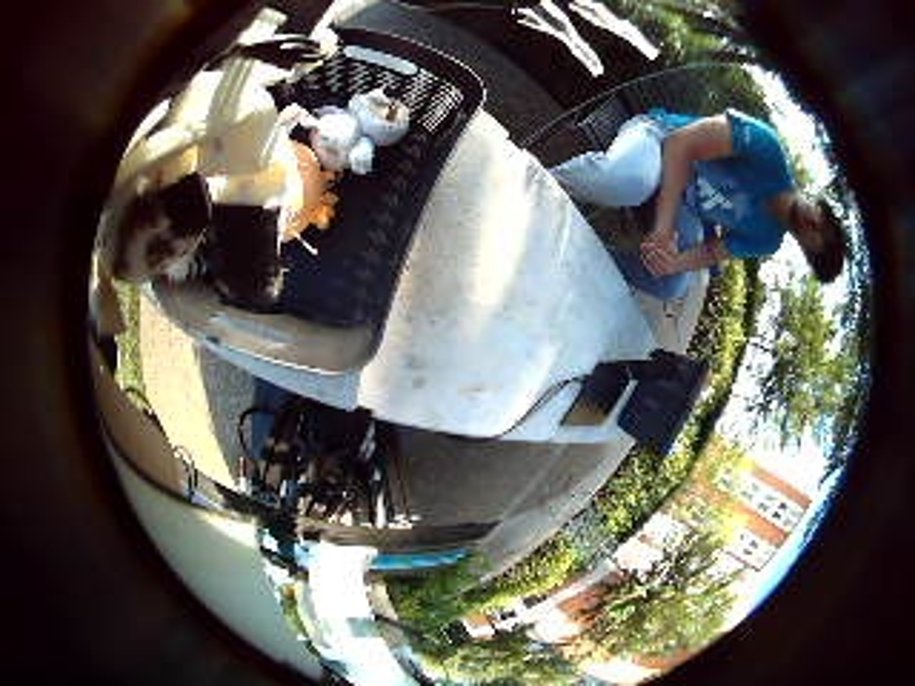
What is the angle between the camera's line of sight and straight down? 31°
